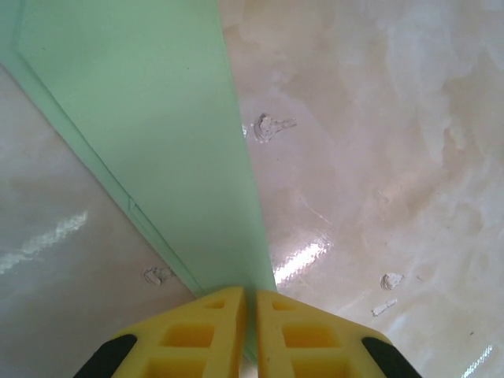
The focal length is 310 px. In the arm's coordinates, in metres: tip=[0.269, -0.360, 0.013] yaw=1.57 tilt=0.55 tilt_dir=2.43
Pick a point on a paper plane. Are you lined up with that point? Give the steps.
Paper plane: pixel (150, 134)
Spot straight below the gripper: (249, 304)
Error right in the image ≈ -0.028 m
Error up in the image ≈ 0.050 m
Image right, in the arm's axes = (cos(yaw), sin(yaw)) = (cos(1.57), sin(1.57)) = (0.001, 1.000)
Image up, in the arm's axes = (-sin(yaw), cos(yaw)) = (-1.000, 0.001)
Move = error right · image right + error up · image up = -0.028 · (0.001, 1.000) + 0.050 · (-1.000, 0.001) = (-0.050, -0.028) m
Target = tip + move = (0.269, -0.360) + (-0.050, -0.028) = (0.219, -0.388) m
Distance to move = √((-0.050)² + (-0.028)²) = 0.057 m
Lined up (within 0.02 m)? 0.057 ≥ 0.02, so no
